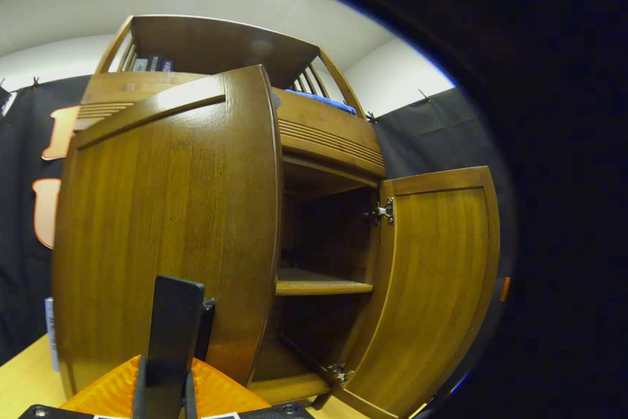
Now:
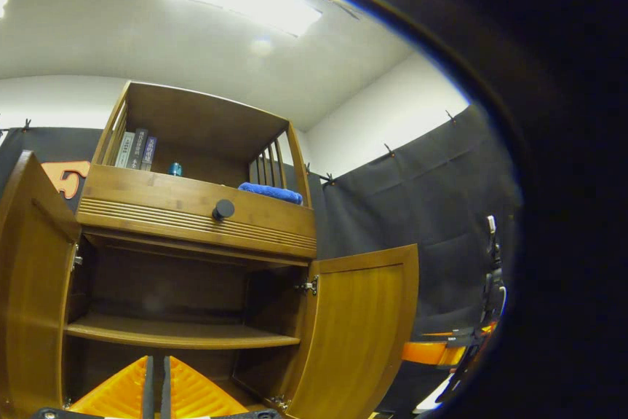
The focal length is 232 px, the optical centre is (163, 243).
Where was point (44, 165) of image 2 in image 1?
[58, 111]
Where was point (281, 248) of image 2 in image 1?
[345, 157]
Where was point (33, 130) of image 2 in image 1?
[43, 85]
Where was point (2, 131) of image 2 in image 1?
[10, 93]
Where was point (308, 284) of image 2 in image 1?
[380, 210]
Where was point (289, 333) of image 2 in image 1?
[358, 277]
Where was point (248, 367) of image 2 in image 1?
[303, 323]
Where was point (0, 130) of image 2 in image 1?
[8, 92]
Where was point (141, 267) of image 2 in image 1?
hidden
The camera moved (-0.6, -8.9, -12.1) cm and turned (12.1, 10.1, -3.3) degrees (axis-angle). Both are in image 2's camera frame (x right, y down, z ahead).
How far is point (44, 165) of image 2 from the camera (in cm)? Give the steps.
Same point in image 1: (58, 111)
Lens distortion: too large to triangulate
Depth by eye ≈ 94.8 cm
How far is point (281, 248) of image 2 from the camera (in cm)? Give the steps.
Same point in image 1: (345, 157)
Lens distortion: too large to triangulate
Depth by eye ≈ 46.7 cm
